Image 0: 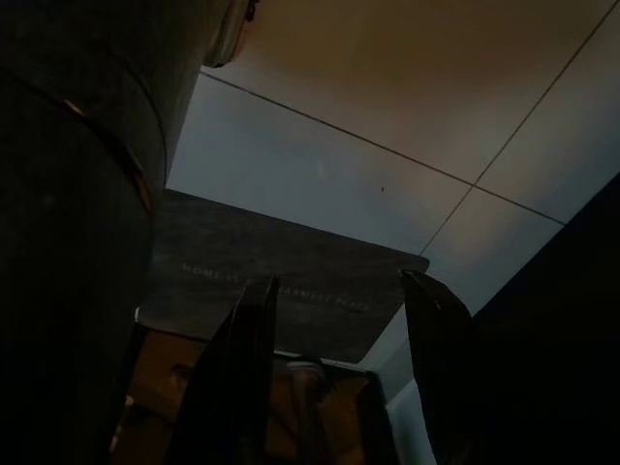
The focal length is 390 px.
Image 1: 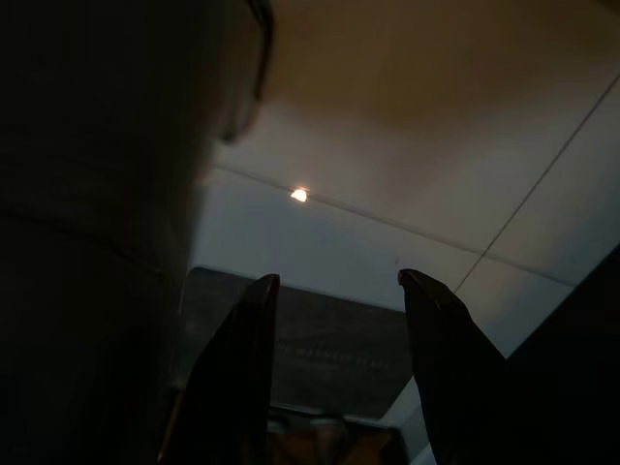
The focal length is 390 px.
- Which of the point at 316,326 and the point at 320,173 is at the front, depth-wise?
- The point at 320,173, it seems.
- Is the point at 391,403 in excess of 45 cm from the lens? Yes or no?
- yes
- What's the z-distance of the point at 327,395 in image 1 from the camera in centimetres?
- Somewhere near 87.4 cm.
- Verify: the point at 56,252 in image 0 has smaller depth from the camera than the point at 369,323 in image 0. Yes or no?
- yes
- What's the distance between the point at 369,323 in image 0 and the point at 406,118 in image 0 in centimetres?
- Around 44.0 cm, point to point.
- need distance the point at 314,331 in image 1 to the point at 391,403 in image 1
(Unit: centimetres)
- The distance is about 27.9 cm.
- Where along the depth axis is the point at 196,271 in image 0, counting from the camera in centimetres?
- Roughly 75.5 cm from the viewpoint.
